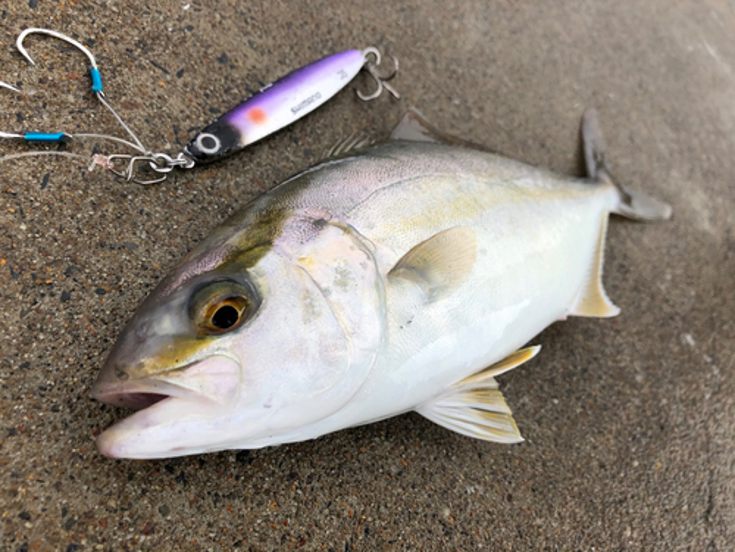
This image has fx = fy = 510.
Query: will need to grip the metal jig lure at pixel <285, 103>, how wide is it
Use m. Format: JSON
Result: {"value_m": 0.017}
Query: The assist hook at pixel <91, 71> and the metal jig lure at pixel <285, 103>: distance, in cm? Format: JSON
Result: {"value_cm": 7.0}
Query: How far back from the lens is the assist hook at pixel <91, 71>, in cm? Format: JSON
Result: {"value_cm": 18.3}
